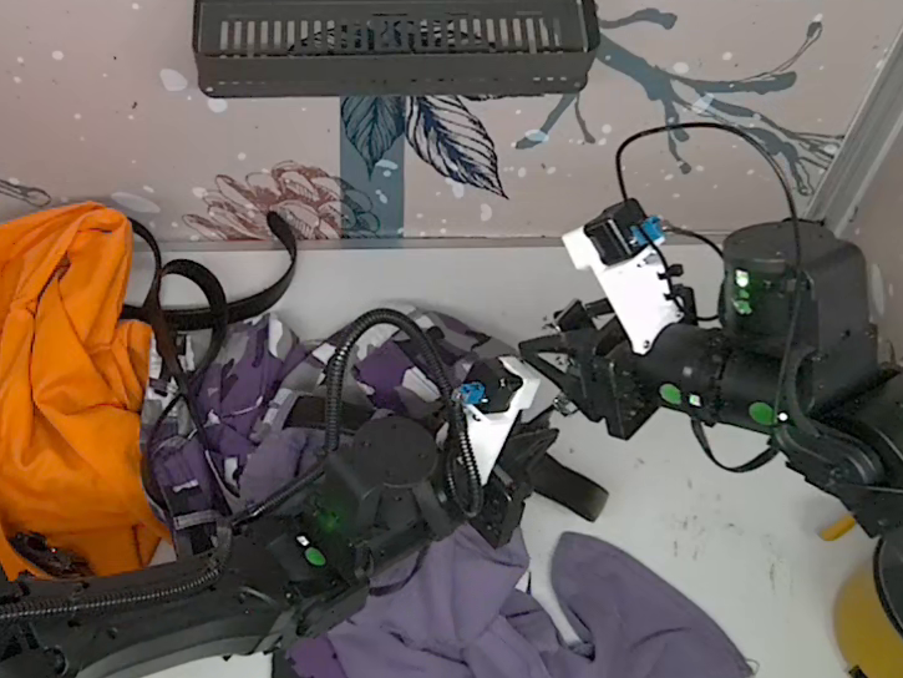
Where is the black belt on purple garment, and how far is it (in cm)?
(501, 522), 66.5 cm
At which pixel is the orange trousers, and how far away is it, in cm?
(34, 353), 96.4 cm
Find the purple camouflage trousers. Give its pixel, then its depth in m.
(239, 413), 0.975 m
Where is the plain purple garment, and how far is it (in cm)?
(445, 648), 83.6 cm
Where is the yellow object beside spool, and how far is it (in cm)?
(879, 666), 83.5 cm
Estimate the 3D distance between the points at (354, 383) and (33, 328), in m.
0.354
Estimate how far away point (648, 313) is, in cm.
58.3
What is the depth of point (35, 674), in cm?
43.9
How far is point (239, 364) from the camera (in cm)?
101.7
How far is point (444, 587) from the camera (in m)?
0.787
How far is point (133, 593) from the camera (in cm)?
51.5
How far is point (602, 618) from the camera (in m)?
0.871
